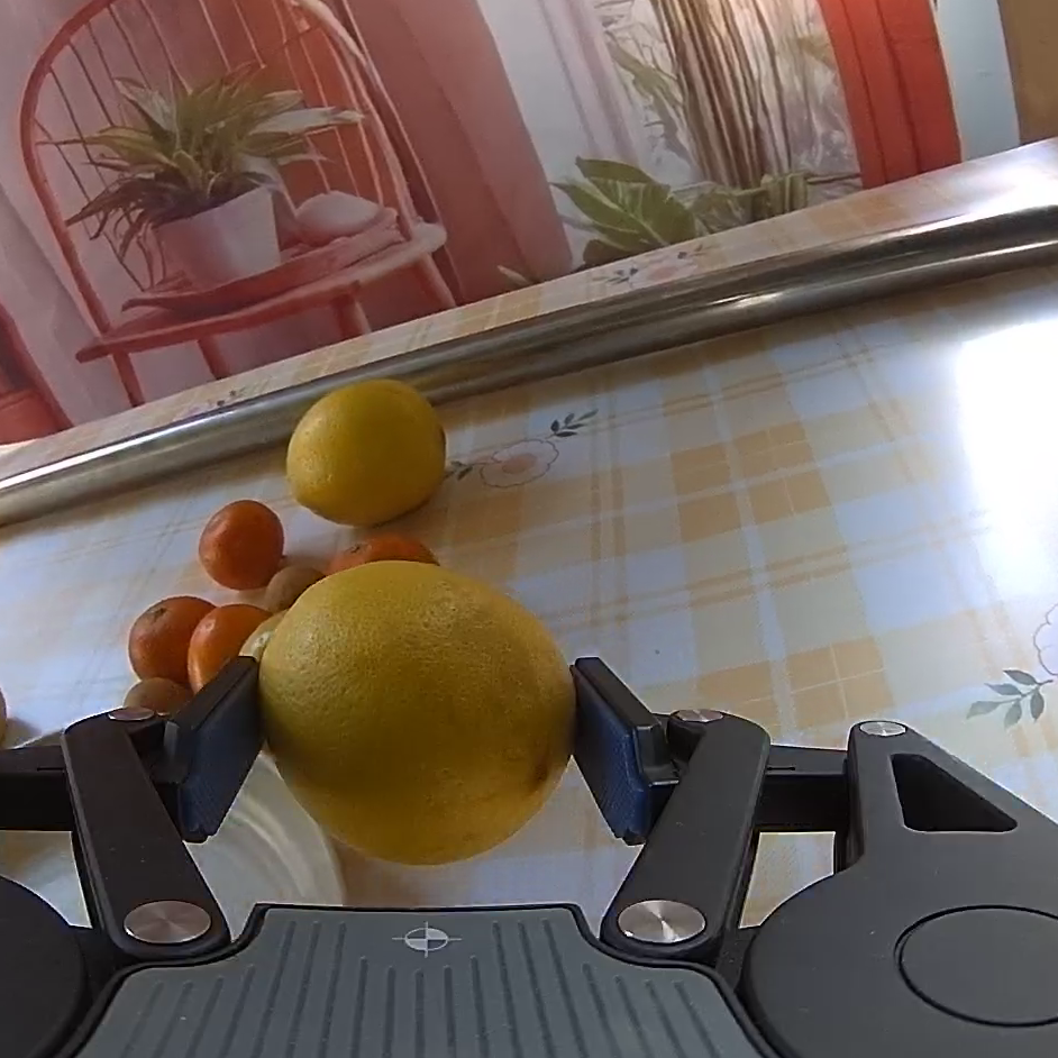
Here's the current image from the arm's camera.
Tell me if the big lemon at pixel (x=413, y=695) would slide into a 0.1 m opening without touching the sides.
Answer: yes
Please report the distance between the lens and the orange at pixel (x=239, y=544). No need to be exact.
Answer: ~0.31 m
